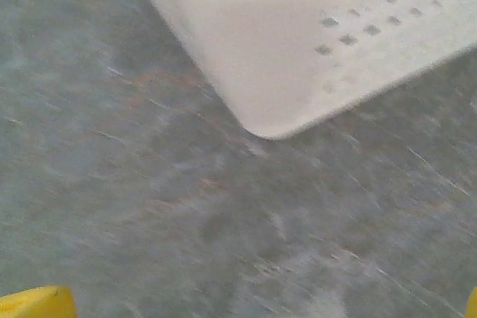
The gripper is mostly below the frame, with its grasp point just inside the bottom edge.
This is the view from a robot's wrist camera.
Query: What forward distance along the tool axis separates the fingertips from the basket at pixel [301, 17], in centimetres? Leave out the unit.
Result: 3.9
